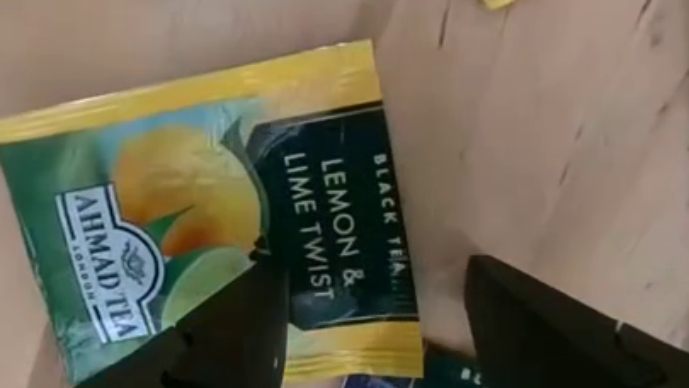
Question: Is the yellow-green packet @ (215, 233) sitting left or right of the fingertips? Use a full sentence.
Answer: To grasp the yellow-green packet @ (215, 233), the jaws have to slide left.

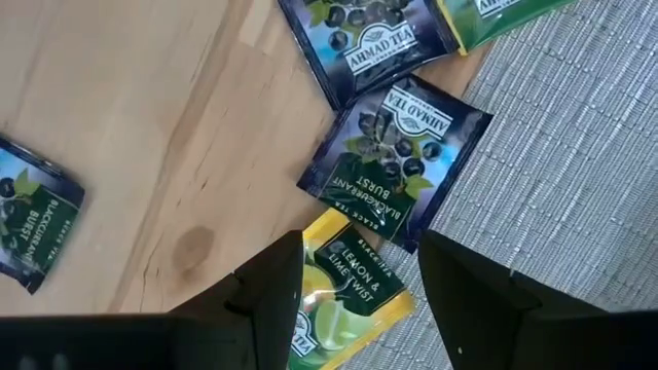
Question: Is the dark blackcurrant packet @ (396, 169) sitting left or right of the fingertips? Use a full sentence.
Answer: To grasp the dark blackcurrant packet @ (396, 169), the jaws have to slide right.

